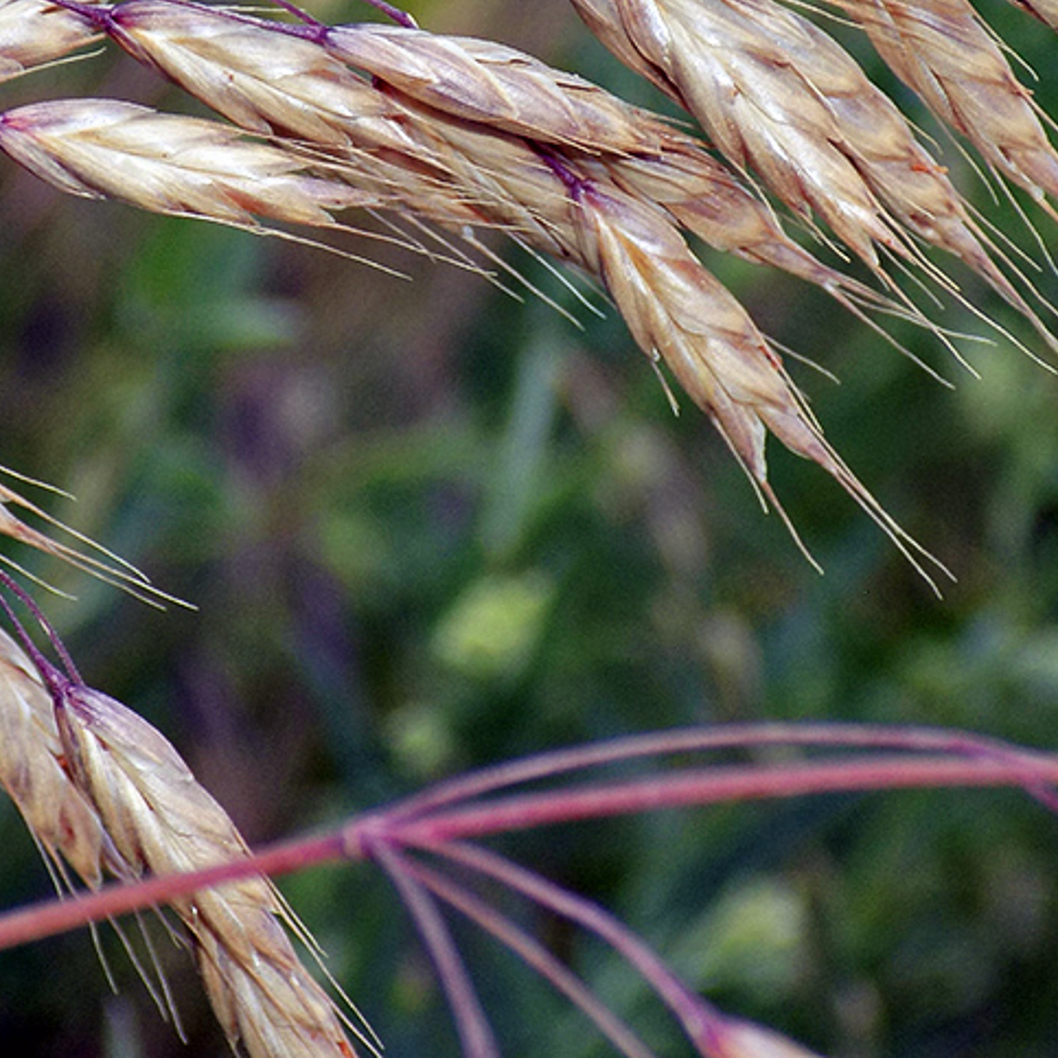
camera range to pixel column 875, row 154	113 millimeters
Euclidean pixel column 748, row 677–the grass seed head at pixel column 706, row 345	95 millimeters
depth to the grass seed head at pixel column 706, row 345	112 millimeters
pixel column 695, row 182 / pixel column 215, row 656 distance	123 millimeters
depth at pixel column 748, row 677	203 millimeters
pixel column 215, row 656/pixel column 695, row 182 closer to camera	pixel column 695, row 182
